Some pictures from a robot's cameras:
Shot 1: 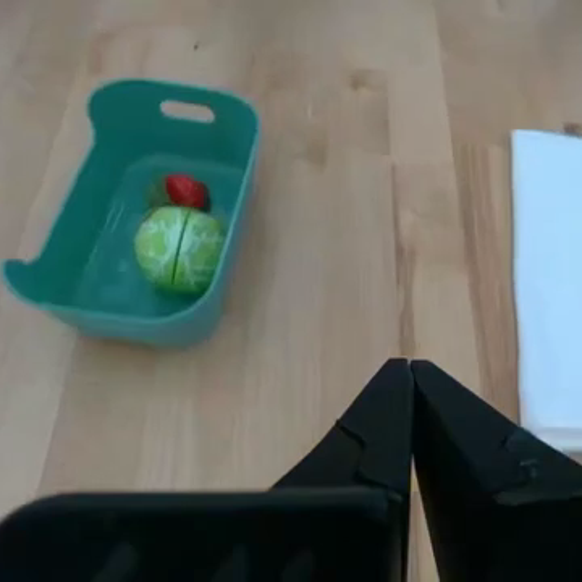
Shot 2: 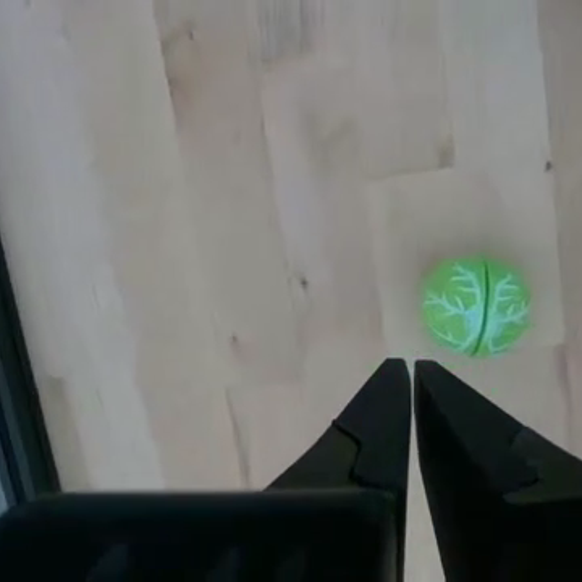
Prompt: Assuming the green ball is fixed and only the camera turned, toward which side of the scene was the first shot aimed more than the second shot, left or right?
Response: right

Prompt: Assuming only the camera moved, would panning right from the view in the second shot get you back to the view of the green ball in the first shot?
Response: yes

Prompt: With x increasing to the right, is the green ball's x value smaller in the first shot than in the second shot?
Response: yes

